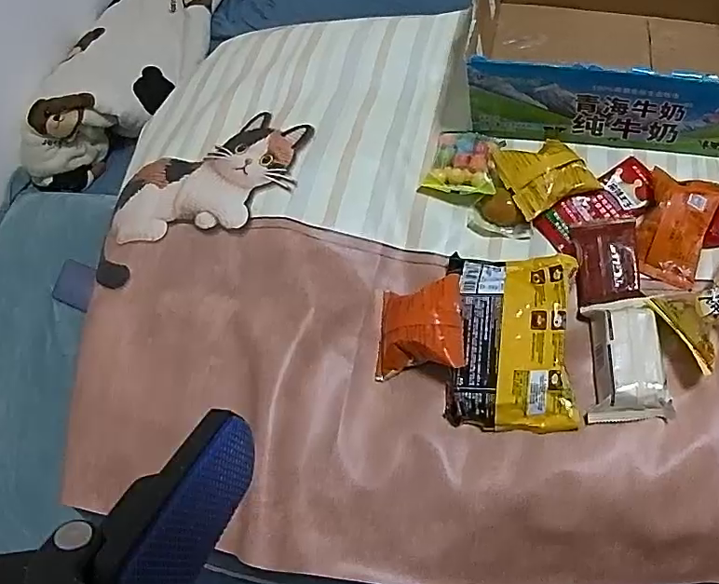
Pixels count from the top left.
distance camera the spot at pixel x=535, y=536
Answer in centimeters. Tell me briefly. The range from the camera to the spot at pixel x=535, y=536 is 43 centimeters.
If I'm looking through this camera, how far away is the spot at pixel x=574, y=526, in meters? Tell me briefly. The z-distance from the camera to the spot at pixel x=574, y=526 is 0.43 meters.
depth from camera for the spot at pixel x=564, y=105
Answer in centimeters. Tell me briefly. The distance between the lens and the spot at pixel x=564, y=105 is 51 centimeters.
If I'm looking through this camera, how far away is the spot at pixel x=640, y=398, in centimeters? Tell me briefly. The distance between the lens and the spot at pixel x=640, y=398 is 42 centimeters.
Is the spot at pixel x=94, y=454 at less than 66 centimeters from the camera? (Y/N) Y
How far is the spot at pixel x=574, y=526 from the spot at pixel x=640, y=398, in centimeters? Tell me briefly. distance from the spot at pixel x=574, y=526 to the spot at pixel x=640, y=398 is roughly 12 centimeters
